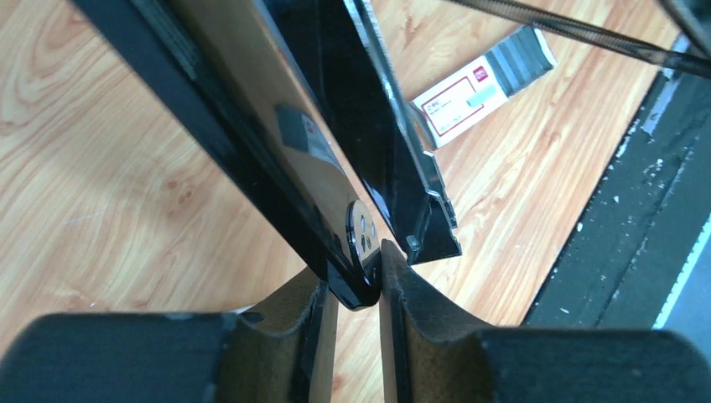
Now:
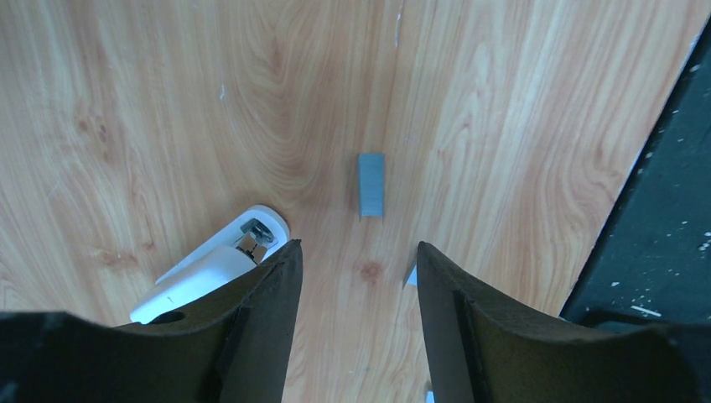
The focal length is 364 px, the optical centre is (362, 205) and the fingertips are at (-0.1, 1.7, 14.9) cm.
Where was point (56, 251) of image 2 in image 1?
[11, 275]
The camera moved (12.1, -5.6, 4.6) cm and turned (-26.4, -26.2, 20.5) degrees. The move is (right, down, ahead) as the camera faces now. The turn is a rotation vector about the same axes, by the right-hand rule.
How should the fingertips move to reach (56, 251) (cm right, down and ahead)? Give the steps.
Match in image 1: (11, 275)
Lens distortion: small
With the camera's turn undone = (11, 275) rotated by (26.4, 26.2, -20.5) degrees = (256, 173)
Shift in x = 256 − 56 = 200 px
Pixels from centre = 256 − 362 = -106 px
Depth = (focal length × move right − pixels from centre × move ahead) / shift = (364 × 12.1 − (-106) × 4.6) / 200 = (4404.4 − (-487.6)) / 200 = 4892 / 200 = 24.5 cm
Right of the camera ≈ -20.9 cm
Down from the camera ≈ 3.2 cm
From the fingertips = (right, down, depth) − fingertips = (-20.9, 3.2, 24.5) − (-0.1, 1.7, 14.9) = (-20.8, 1.5, 9.6) cm
Would the fingertips close on that exact spot? no
